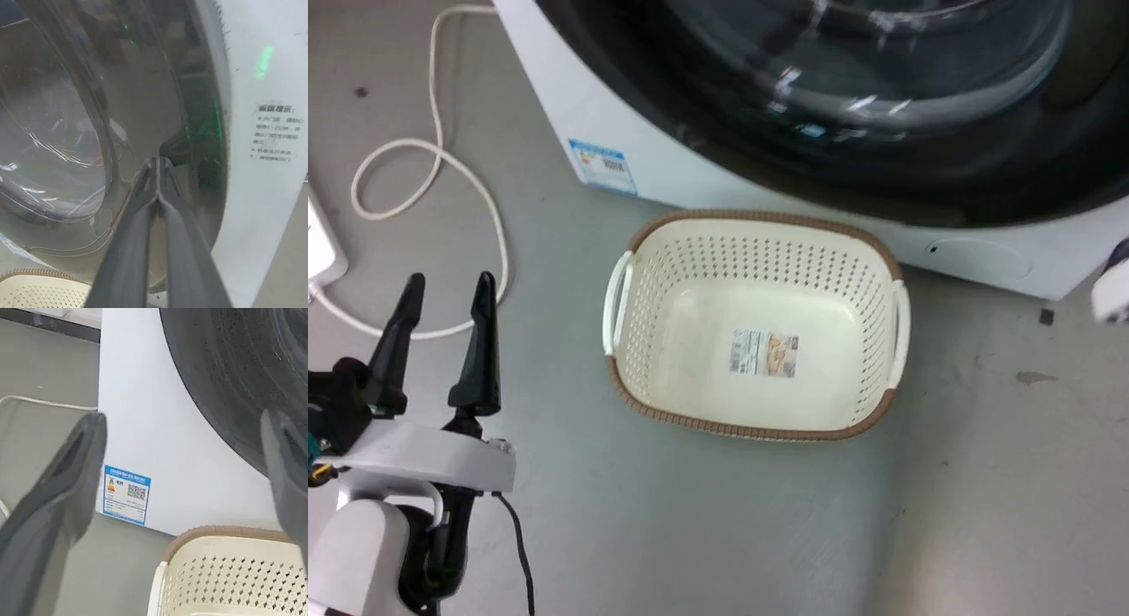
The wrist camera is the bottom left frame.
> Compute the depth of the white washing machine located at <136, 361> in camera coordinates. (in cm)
42.9
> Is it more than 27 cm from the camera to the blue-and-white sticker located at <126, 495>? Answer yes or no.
yes
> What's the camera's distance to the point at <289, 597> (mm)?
554
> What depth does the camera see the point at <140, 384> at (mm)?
450
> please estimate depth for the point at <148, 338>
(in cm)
40.4
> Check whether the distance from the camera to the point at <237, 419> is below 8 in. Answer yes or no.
no
